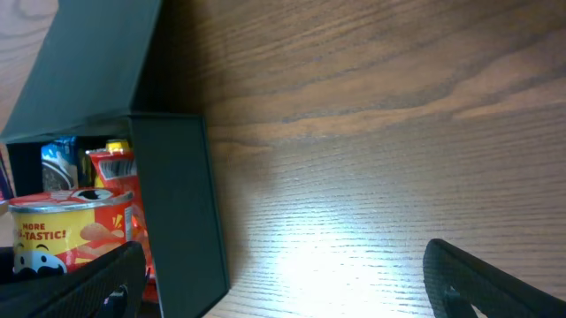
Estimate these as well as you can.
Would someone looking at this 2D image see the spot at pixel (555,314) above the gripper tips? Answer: no
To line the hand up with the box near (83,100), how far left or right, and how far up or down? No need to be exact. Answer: left by 168 millimeters and up by 15 millimeters
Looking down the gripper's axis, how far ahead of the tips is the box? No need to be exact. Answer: approximately 166 millimeters
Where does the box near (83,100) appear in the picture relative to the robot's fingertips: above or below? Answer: above
